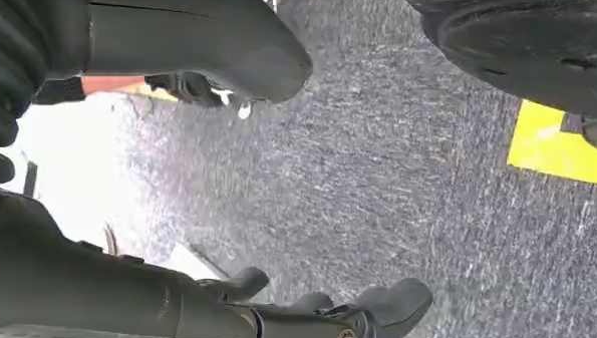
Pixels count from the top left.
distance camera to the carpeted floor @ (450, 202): 66cm
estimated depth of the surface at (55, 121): 199cm
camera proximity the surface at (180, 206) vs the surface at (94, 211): the surface at (180, 206)
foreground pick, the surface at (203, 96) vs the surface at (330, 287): the surface at (330, 287)
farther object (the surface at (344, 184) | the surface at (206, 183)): the surface at (206, 183)
